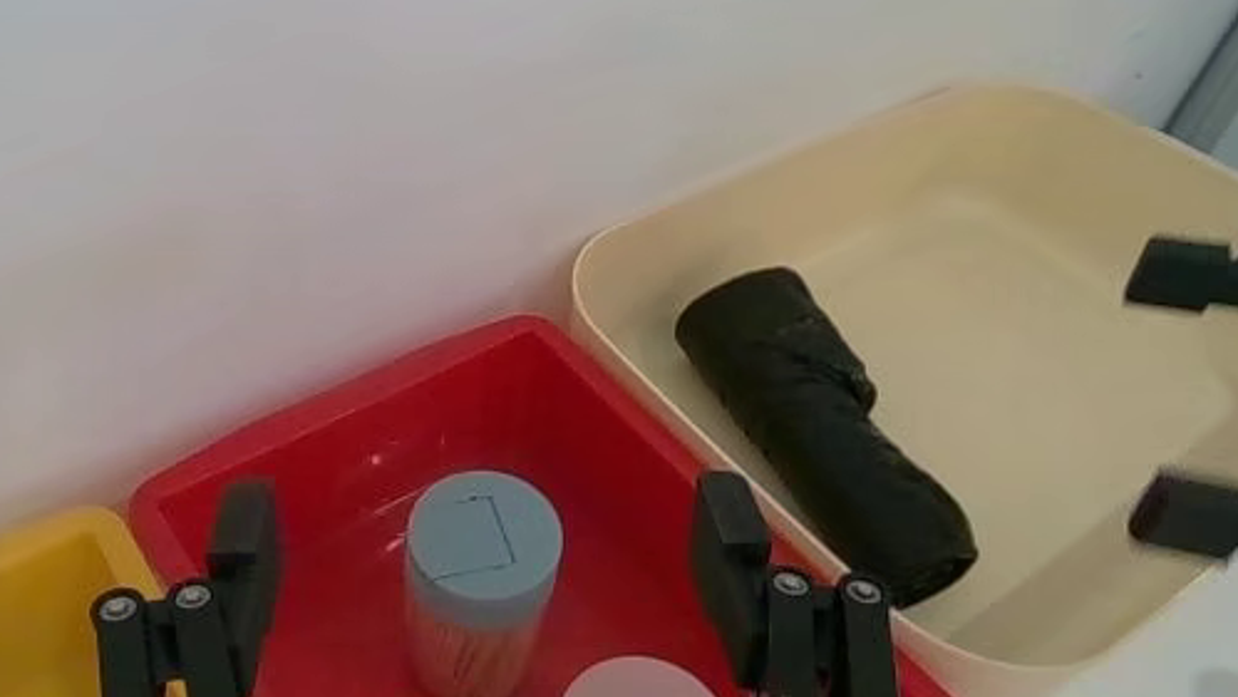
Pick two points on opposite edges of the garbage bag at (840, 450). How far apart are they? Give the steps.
True size ≈ 16.9 cm
Edge pixels: (721, 286), (942, 591)
Size in pixels = √((942 − 721)² + (591 − 286)²) = 377 px
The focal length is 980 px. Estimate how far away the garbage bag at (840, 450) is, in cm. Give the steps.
Depth = focal length × true size ÷ size in pixels = 980 × 16.9 ÷ 377 = 43.9 cm
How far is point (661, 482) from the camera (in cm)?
36.4
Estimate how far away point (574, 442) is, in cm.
40.4
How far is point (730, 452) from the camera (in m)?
0.45
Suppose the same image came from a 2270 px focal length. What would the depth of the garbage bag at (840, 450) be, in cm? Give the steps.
Depth = focal length × true size ÷ size in pixels = 2270 × 16.9 ÷ 377 = 101.8 cm
